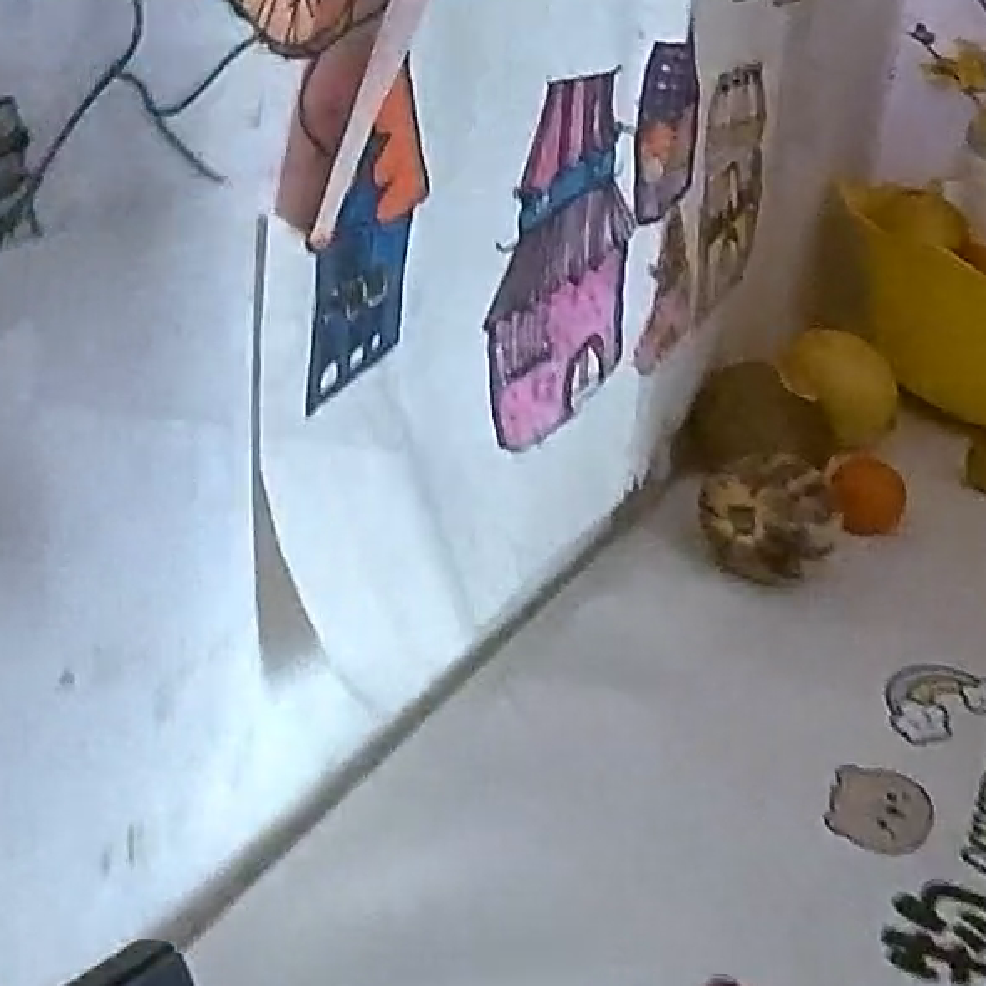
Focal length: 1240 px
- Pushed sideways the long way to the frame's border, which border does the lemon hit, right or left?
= left
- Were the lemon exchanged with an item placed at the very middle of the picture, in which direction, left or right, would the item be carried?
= right
